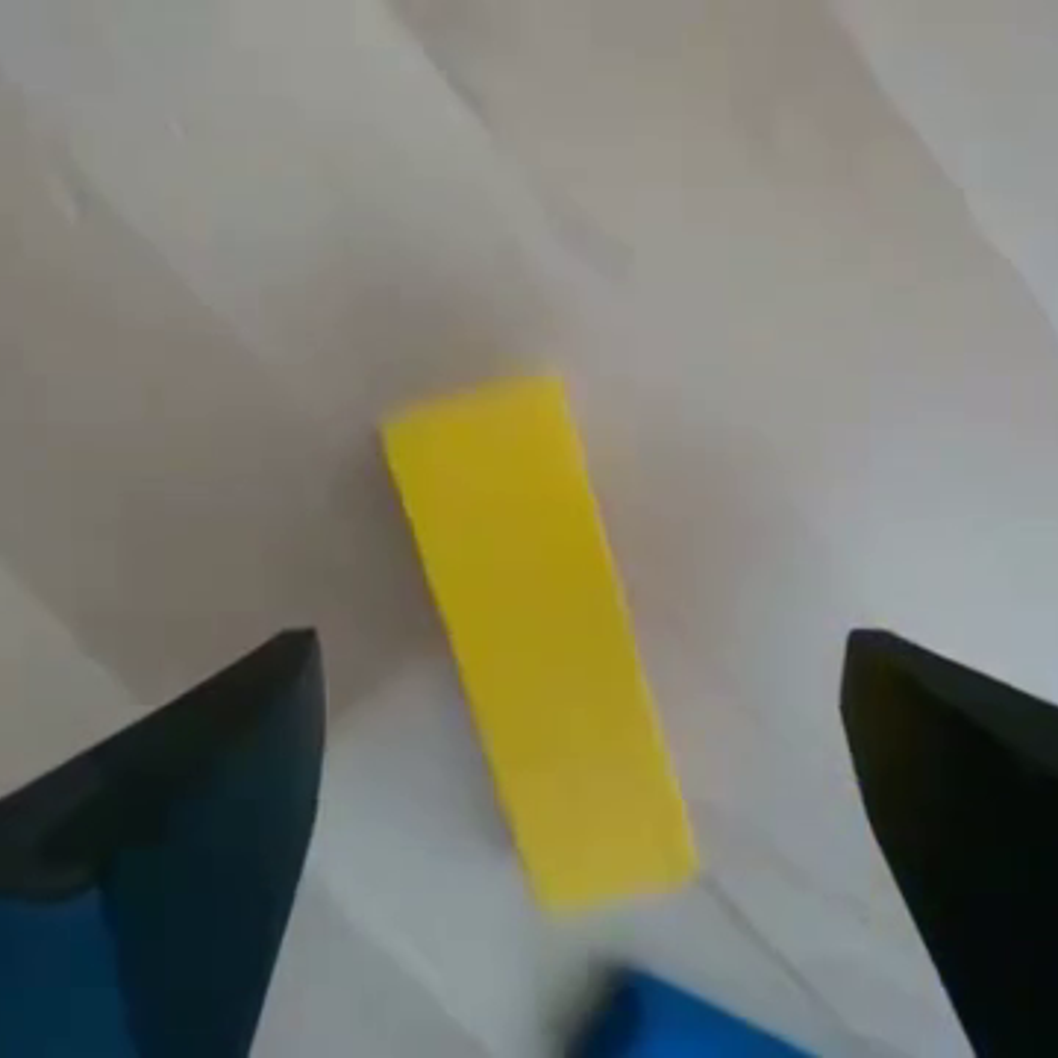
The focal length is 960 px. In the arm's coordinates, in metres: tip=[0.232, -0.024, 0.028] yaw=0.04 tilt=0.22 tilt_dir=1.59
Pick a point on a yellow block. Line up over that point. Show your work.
Yellow block: at (539, 636)
Going straight down, the gripper lands at: (571, 649)
Gap right in the picture ≈ -0.004 m
Gap up in the picture ≈ 0.001 m
Picture right, in the arm's axes = (cos(yaw), sin(yaw)) = (cos(0.04), sin(0.04)) = (0.999, 0.040)
Picture up, in the arm's axes = (-sin(yaw), cos(yaw)) = (-0.040, 0.999)
Move = gap right × picture right + gap up × picture up = -0.004 × (0.999, 0.040) + 0.001 × (-0.040, 0.999) = (-0.004, 0.001) m
Target = tip + move = (0.232, -0.024) + (-0.004, 0.001) = (0.228, -0.023) m
Length of the move = √((-0.004)² + 0.001²) = 0.004 m
Lined up before moving (within 0.02 m)? 0.004 < 0.02, so yes
